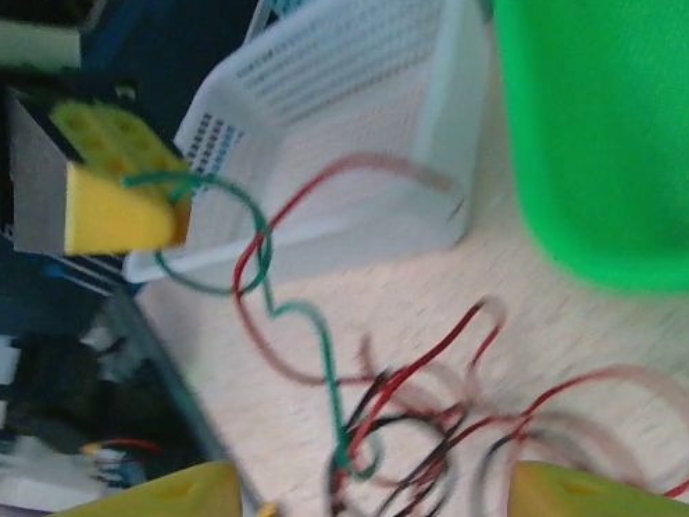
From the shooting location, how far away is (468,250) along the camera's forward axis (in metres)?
0.382

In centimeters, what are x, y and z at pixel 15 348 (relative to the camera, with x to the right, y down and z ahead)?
(-27.7, 7.6, 46.3)

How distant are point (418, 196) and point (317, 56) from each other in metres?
0.283

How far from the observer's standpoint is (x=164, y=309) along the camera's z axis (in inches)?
26.45

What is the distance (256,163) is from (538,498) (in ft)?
1.889

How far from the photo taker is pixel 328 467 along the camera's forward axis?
376 millimetres

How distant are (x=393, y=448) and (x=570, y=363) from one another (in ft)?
0.412

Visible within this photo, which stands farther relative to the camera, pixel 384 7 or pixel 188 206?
pixel 384 7

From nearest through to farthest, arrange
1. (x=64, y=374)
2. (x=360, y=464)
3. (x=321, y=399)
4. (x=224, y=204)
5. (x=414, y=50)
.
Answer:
(x=360, y=464)
(x=321, y=399)
(x=64, y=374)
(x=414, y=50)
(x=224, y=204)

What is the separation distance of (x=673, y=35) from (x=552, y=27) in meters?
0.086

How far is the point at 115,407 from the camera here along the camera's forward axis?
0.494 meters

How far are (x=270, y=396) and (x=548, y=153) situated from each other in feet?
1.005

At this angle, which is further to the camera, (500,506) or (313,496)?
(313,496)

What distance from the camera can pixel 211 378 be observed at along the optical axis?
529 mm

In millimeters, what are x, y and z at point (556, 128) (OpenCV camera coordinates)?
(104, -64, 267)

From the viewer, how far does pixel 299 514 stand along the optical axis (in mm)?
374

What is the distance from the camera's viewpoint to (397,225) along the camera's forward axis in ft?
1.119

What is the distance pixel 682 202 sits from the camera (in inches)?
11.33

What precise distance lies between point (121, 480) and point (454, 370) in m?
0.374

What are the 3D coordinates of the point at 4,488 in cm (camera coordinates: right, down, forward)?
(-47.8, 32.4, 76.1)

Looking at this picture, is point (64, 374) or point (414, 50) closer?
point (64, 374)

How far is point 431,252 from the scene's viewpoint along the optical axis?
40.5 centimetres

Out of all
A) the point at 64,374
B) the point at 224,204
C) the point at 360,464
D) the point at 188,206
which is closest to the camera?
the point at 188,206
